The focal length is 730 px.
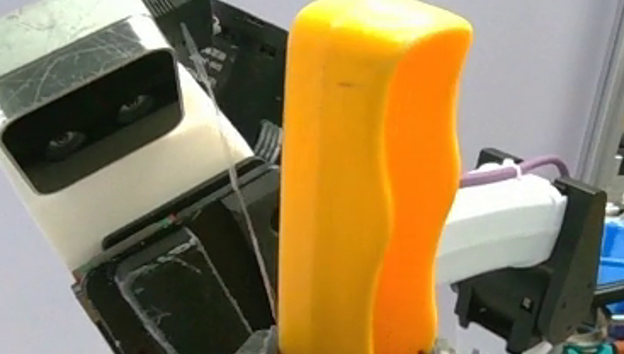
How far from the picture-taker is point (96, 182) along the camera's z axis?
0.187m

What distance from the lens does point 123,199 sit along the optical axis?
19.2 cm

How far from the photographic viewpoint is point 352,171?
10.8cm

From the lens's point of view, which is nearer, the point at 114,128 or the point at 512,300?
the point at 114,128

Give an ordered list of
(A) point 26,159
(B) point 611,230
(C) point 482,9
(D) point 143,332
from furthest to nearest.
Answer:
(B) point 611,230
(C) point 482,9
(D) point 143,332
(A) point 26,159

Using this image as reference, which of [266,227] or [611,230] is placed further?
[611,230]

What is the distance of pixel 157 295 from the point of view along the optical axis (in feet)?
0.572

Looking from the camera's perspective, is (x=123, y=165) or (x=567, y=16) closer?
(x=123, y=165)

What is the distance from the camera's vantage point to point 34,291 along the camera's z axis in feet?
2.675

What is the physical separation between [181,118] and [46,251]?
0.663 meters

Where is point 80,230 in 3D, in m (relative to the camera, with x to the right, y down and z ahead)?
(-0.058, 0.014, 0.187)

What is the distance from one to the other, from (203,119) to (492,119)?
0.675 m

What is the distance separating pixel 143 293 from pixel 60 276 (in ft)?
2.252

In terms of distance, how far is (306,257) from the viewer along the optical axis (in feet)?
0.374

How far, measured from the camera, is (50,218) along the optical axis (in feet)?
0.598

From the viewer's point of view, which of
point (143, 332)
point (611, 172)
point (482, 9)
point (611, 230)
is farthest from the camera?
point (611, 230)

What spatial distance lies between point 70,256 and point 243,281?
0.044 m

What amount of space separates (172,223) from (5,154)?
0.043 metres

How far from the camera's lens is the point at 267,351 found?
0.127 metres

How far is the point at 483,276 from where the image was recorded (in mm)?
519

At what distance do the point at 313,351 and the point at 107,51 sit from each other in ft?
0.268

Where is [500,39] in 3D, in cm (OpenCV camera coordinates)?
(20.4, -14.6, 79.6)

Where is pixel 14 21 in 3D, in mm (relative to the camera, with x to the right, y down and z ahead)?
(-61, -32, 160)
